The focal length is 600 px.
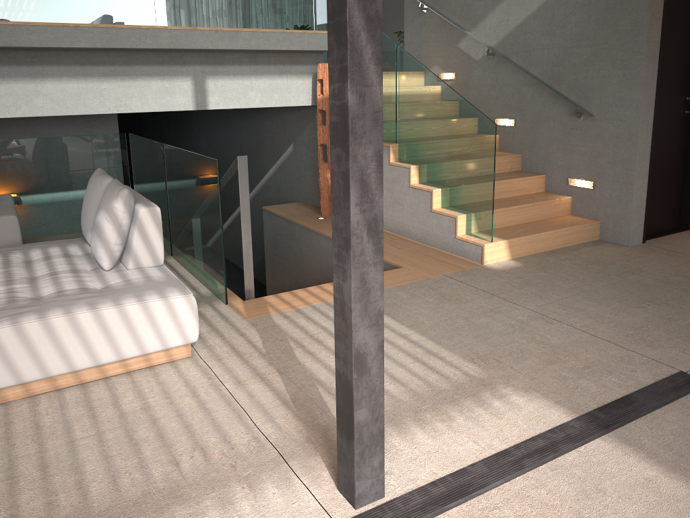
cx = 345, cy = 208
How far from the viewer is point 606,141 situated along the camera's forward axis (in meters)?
5.26

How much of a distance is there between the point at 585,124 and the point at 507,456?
153 inches

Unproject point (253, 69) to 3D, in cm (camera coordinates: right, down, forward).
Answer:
(-95, -144, 616)

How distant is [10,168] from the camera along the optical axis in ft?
18.5

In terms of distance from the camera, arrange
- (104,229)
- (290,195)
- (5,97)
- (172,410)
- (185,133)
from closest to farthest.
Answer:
(172,410)
(104,229)
(5,97)
(290,195)
(185,133)

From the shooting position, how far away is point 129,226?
3555 millimetres

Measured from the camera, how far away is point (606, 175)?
17.4ft

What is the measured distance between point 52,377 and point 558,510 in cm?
231

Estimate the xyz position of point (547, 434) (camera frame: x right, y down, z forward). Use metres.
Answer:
(0.84, 0.94, 2.47)

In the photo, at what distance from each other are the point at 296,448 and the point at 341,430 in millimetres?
435

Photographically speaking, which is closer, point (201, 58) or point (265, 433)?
point (265, 433)

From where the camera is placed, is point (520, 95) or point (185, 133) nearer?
point (520, 95)

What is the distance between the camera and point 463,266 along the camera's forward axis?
4.74m

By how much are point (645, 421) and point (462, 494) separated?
101 centimetres

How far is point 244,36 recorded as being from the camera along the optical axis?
5.75m

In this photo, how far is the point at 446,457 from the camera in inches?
92.1

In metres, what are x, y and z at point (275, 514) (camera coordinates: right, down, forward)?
(-0.24, 1.05, 2.05)

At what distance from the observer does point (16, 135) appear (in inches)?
261

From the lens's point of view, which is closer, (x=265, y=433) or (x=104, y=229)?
(x=265, y=433)

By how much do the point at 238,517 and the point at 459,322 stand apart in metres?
1.96

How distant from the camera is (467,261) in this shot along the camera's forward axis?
4.86 m

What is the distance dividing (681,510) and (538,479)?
0.47m

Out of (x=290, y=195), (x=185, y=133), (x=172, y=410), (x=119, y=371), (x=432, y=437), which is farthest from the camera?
(x=185, y=133)
